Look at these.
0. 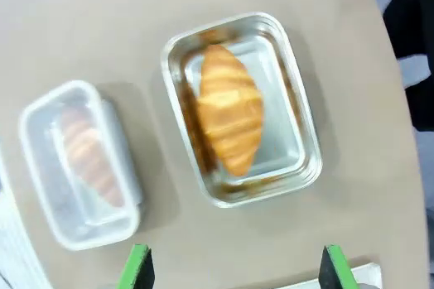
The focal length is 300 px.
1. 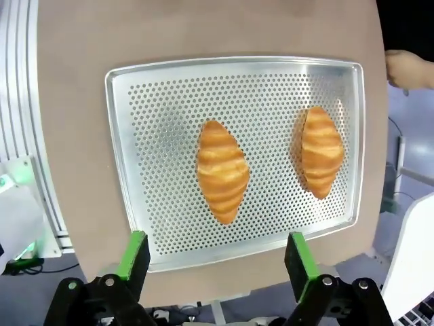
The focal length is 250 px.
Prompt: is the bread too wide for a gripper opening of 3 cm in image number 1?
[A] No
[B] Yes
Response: B

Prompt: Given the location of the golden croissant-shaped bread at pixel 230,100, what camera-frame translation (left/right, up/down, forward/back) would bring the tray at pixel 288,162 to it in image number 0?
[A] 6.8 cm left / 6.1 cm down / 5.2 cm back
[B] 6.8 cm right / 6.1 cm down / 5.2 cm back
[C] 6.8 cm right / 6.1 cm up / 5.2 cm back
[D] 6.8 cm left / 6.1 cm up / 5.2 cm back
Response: D

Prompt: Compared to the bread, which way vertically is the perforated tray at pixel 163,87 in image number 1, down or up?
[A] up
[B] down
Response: A

